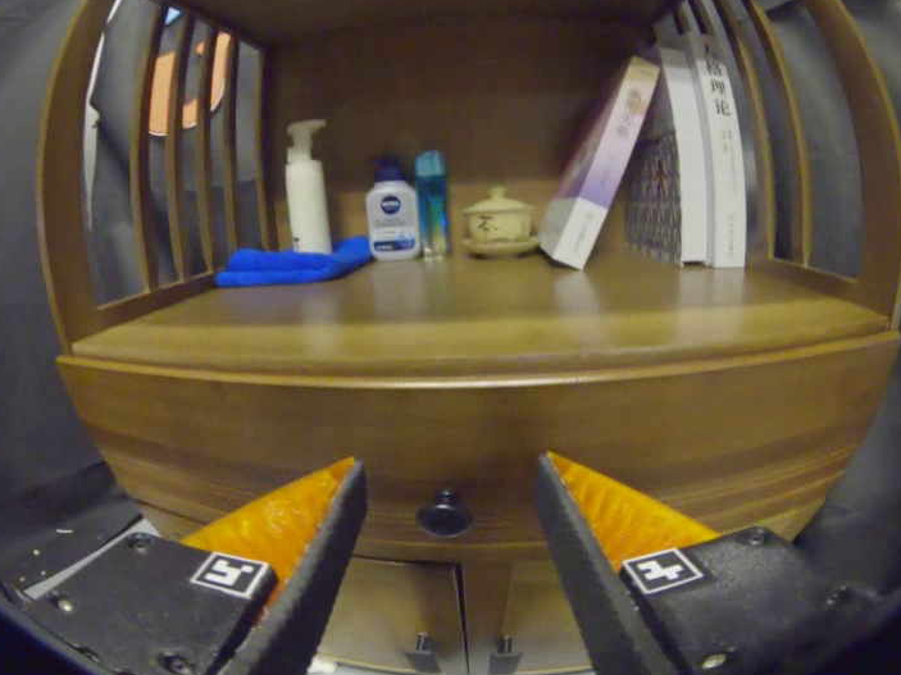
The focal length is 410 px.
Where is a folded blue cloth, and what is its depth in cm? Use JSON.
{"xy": [291, 264], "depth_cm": 38.4}
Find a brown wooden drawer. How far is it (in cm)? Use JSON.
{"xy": [500, 434], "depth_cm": 16.2}
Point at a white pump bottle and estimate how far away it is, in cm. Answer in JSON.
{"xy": [308, 191], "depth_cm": 43.4}
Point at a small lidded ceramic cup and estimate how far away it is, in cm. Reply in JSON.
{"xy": [499, 220], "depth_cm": 41.9}
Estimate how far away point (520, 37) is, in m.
0.423
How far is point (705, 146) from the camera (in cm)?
29.3
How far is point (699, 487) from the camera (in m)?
0.162
